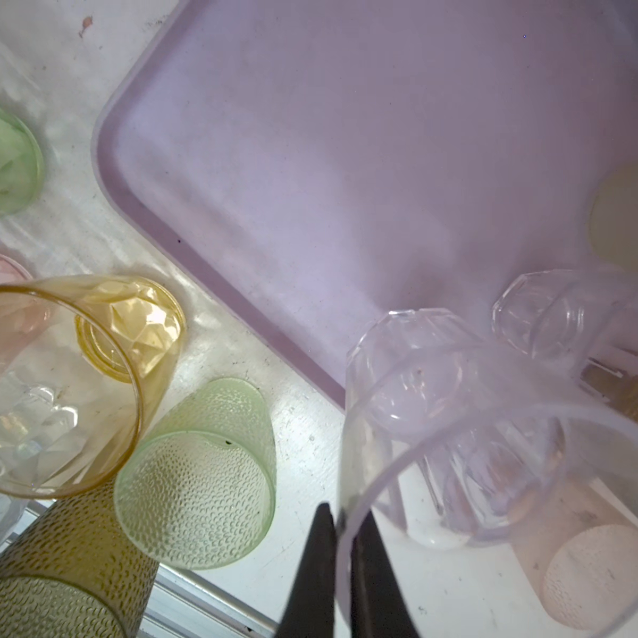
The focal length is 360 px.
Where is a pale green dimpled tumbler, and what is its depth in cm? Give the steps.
Pixel: (190, 508)
Opposite edges: (155, 426), (264, 535)
Size in the image = sqrt((264 - 155)^2 + (535 - 426)^2) = 154 px
Physical size ≈ 7.2 cm
Distance = focal length * physical size / size in the image = 360 * 7.2 / 154 = 16.8 cm
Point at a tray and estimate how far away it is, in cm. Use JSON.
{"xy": [360, 158], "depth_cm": 20.5}
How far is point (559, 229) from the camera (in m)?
0.226
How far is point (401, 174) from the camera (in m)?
0.210
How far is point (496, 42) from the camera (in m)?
0.196
